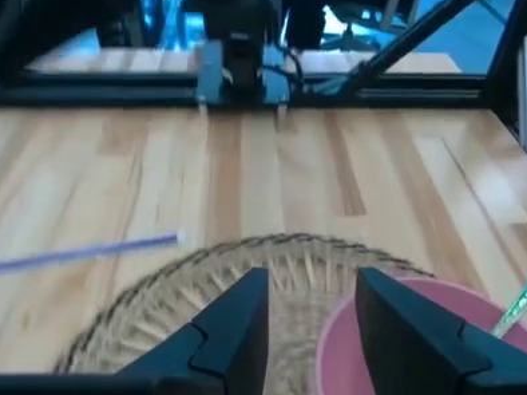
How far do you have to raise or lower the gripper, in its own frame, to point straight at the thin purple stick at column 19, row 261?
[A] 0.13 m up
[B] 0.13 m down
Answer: B
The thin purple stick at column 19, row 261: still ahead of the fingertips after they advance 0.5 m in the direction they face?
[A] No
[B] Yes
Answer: A
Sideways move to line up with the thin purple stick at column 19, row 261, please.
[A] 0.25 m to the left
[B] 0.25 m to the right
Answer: A
